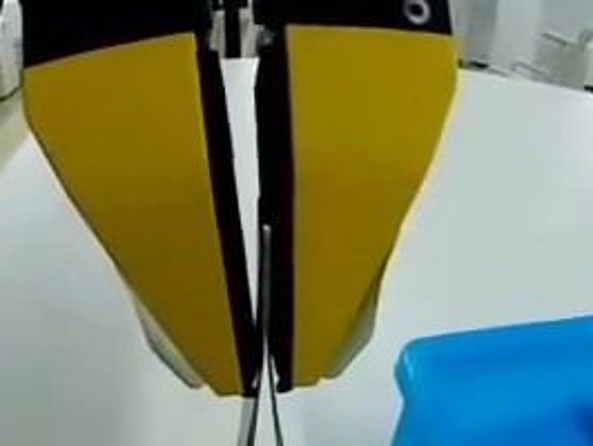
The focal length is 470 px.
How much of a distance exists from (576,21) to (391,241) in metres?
4.725

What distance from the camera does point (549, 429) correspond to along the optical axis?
0.162 meters

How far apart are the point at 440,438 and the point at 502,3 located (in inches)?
179.89

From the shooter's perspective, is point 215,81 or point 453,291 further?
point 453,291

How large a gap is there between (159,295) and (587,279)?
0.963 feet

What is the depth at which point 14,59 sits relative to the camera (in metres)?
3.710

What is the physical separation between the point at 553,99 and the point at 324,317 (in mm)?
847

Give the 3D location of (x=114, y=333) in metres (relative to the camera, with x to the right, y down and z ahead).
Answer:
(-0.084, 0.049, 0.203)

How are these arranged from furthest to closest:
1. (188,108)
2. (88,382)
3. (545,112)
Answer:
(545,112) → (88,382) → (188,108)

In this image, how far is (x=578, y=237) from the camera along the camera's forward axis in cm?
31.1

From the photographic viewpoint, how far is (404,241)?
0.926 feet

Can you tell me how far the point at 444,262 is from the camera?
268mm

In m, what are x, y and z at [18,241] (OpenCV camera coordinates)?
(-0.179, 0.006, 0.270)

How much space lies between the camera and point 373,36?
0.051 m

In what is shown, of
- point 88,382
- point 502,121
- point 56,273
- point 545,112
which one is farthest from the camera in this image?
point 545,112

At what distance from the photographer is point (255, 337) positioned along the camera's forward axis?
6.4 centimetres

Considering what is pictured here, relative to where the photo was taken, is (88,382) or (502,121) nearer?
(88,382)

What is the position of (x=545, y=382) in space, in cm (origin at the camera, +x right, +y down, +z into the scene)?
(9.5, 5.6, 15.4)

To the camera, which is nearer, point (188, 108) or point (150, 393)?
point (188, 108)

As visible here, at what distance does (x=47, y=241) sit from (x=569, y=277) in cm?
33.1

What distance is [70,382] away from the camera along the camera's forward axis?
0.578 feet

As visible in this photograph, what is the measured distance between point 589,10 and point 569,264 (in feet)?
15.108

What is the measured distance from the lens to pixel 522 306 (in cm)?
23.6
